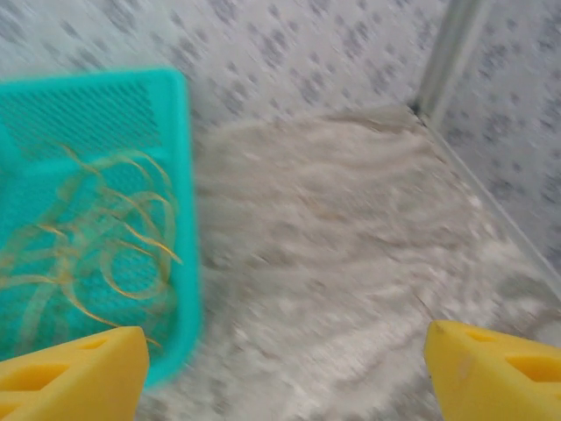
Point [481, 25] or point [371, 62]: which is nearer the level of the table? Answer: Point [371, 62]
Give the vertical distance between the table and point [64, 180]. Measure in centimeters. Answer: 0.0 centimetres
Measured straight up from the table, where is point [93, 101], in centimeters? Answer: 7.4 centimetres
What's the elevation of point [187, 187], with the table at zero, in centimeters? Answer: 10.3 centimetres
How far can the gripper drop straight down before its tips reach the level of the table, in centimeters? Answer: 21.6 centimetres
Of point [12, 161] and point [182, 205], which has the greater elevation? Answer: Point [182, 205]
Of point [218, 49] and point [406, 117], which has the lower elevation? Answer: Point [406, 117]
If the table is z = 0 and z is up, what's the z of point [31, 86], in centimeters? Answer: 9.8 centimetres
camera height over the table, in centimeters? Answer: 31.1 centimetres
